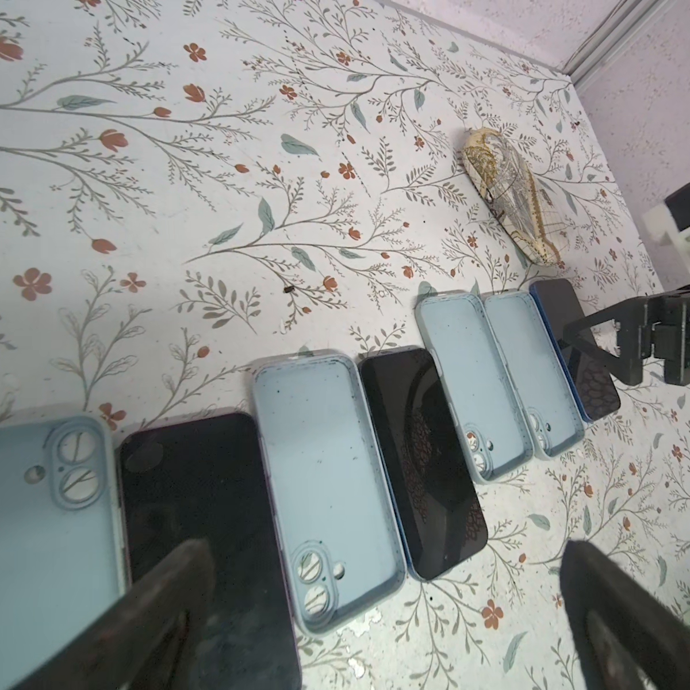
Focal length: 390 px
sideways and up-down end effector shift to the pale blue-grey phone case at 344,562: 2.9cm left and 13.0cm down
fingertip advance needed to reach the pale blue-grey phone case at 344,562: 9.1cm
